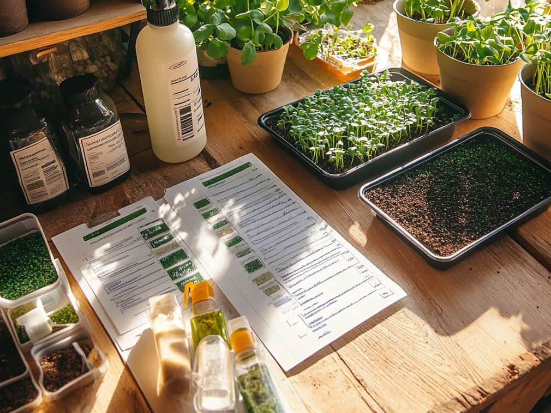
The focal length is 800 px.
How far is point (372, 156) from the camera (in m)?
0.950
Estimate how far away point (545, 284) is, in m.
0.838
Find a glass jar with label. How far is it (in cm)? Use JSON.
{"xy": [28, 144], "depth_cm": 82.8}
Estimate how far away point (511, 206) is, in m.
0.891
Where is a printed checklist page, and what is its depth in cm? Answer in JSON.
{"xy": [279, 259], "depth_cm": 84.7}
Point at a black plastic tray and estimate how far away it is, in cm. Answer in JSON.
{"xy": [389, 153], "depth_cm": 94.0}
